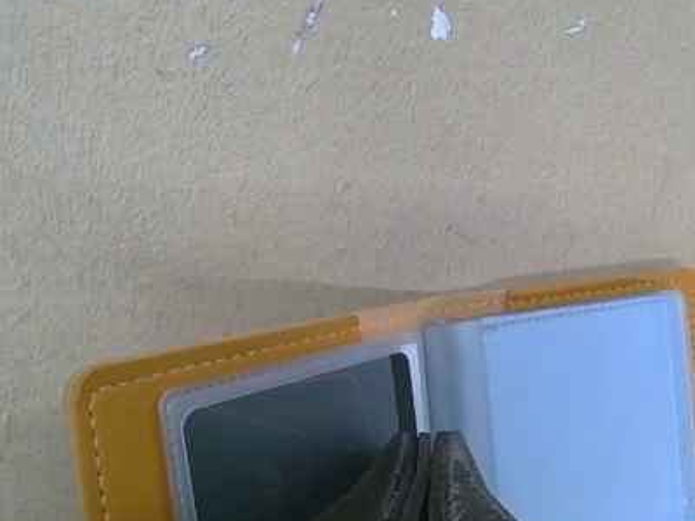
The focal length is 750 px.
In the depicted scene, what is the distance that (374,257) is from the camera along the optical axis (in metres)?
0.166

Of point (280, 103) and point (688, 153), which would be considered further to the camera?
point (688, 153)

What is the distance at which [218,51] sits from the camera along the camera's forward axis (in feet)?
0.515

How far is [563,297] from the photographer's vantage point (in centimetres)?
17.3

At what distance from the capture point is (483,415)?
0.512ft

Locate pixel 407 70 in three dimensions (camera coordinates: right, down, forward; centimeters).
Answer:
(1.4, -4.2, 16.8)

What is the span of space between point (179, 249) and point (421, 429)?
0.199 ft

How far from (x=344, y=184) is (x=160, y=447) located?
68 millimetres

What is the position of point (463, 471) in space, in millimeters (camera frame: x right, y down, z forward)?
(18, 33, 113)

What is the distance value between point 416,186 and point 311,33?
0.126ft

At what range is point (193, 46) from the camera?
0.510ft

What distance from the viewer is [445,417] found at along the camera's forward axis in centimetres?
15.7

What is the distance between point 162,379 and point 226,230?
0.129ft

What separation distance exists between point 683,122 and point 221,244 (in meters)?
0.124

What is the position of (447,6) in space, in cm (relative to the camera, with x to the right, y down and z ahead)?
(2.3, -5.7, 17.1)

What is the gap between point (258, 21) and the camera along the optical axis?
159mm

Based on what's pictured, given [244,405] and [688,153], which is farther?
[688,153]

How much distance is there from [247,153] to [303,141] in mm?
12

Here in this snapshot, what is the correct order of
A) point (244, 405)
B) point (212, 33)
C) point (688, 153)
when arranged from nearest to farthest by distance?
point (244, 405), point (212, 33), point (688, 153)

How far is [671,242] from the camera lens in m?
0.190

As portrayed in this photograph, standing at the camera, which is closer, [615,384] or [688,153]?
[615,384]

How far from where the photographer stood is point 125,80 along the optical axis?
5.98 inches

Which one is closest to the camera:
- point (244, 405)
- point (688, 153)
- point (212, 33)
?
point (244, 405)
